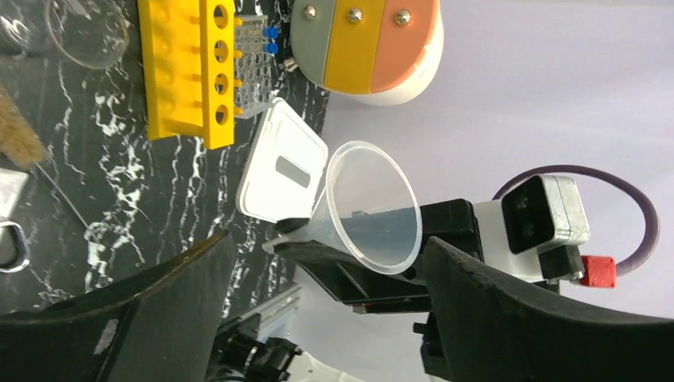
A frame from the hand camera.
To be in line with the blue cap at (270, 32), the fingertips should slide 2.8 inches left.
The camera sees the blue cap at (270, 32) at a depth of 16.6 inches.
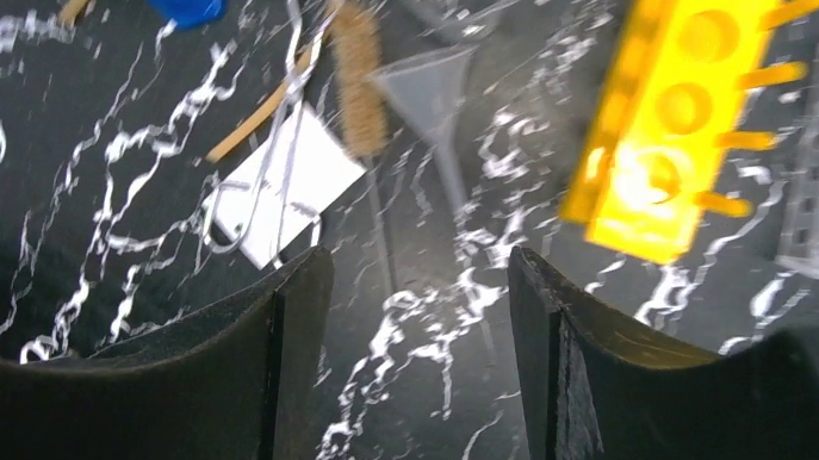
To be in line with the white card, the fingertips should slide 2.6 inches left.
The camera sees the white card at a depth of 13.0 inches.
